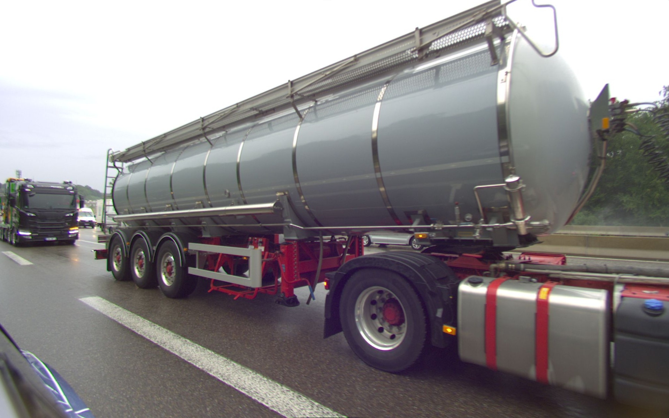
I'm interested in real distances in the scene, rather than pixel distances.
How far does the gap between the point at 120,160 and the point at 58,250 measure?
9.64m

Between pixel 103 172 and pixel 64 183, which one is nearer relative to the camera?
pixel 103 172

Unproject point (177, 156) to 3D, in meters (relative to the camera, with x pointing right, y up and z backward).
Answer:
(-3.04, 1.01, -6.97)

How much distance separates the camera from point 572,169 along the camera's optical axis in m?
3.21

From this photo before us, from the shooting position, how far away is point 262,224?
5.31 m

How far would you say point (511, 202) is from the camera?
2.85 meters

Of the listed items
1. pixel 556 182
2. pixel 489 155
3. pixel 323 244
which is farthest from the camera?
pixel 323 244

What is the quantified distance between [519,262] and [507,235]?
1.29 meters

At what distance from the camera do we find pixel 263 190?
4.96 metres

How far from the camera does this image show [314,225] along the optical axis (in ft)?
15.1

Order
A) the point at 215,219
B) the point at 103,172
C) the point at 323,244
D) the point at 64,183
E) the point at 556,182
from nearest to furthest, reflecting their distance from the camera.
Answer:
1. the point at 556,182
2. the point at 323,244
3. the point at 215,219
4. the point at 103,172
5. the point at 64,183

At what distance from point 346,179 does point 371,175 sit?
0.35 meters

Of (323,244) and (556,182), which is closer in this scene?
(556,182)

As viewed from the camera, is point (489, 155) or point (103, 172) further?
point (103, 172)

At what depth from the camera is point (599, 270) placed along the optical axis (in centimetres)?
301

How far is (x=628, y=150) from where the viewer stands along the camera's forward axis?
2.94 m

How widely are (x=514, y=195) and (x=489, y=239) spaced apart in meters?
0.45

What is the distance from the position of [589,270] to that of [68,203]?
22936 millimetres

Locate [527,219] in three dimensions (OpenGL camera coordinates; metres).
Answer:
(1.63, -0.10, -2.88)

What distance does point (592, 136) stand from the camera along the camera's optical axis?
3126 millimetres

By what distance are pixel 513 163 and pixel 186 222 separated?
6.10m

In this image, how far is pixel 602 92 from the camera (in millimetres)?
2945

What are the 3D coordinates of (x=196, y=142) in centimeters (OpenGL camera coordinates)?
(-273, 131, -715)
